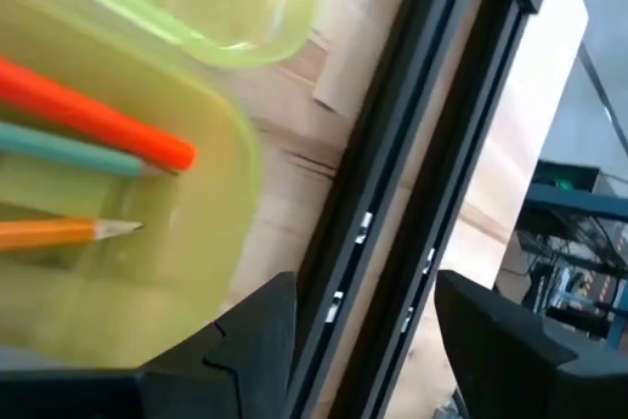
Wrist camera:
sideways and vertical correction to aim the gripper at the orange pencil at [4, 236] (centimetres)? 9.7 centimetres left, 1.6 centimetres up
